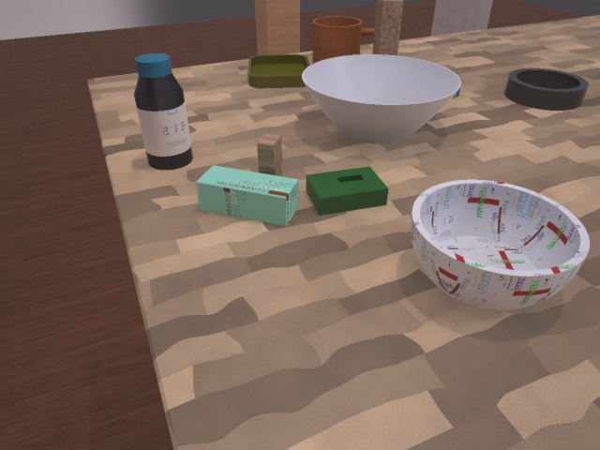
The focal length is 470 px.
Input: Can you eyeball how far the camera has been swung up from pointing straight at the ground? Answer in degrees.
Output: 55 deg
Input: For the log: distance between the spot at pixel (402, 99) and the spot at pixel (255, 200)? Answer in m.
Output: 0.281 metres
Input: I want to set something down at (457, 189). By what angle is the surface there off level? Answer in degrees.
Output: 87 deg
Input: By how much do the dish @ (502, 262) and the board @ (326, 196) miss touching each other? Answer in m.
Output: 0.055 metres
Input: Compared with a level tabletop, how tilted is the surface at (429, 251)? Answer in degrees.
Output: 87 deg
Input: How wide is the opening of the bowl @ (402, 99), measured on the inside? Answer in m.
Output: 0.166 metres
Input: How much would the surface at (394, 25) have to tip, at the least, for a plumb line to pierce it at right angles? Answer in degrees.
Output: 90 deg
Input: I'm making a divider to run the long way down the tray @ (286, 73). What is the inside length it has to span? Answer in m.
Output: 0.096 metres
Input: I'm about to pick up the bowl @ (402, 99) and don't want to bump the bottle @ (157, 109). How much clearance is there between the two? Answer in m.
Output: 0.125 metres
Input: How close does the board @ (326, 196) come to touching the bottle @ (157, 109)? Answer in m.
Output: 0.128 metres
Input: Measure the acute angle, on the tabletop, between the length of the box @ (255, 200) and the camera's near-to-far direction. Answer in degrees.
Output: 71 deg
